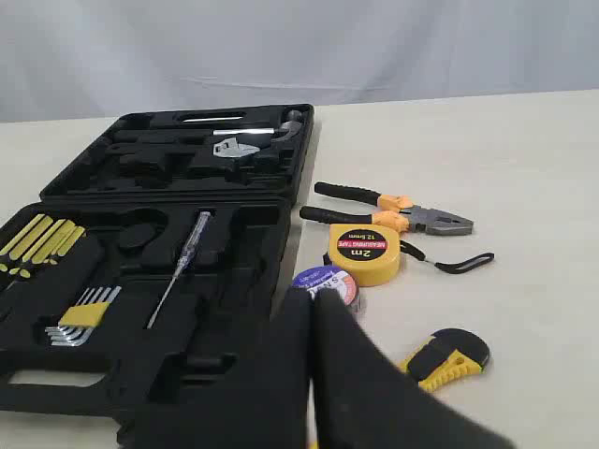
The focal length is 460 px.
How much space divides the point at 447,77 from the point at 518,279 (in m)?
0.706

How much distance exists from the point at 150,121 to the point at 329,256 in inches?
15.04

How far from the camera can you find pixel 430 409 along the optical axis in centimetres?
6.5

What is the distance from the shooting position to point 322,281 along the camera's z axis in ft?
1.122

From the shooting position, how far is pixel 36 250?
0.413 m

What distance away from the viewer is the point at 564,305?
323 mm

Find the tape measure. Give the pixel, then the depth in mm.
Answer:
[364, 253], 364 mm

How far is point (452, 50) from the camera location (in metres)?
0.930

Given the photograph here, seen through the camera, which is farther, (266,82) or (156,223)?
(266,82)

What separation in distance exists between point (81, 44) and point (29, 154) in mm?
482

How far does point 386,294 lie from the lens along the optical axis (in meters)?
0.349

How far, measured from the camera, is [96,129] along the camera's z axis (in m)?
0.676

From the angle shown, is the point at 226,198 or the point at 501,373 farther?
the point at 226,198

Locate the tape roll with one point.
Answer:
(329,283)

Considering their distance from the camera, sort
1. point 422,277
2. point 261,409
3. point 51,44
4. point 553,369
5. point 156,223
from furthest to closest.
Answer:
point 51,44 → point 156,223 → point 422,277 → point 553,369 → point 261,409

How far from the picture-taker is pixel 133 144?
0.560m

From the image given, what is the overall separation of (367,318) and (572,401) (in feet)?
0.426

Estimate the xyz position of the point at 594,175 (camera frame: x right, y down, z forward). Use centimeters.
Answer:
(28.3, -2.9, 44.5)

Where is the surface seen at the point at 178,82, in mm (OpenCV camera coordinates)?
(-274, -279, 1053)
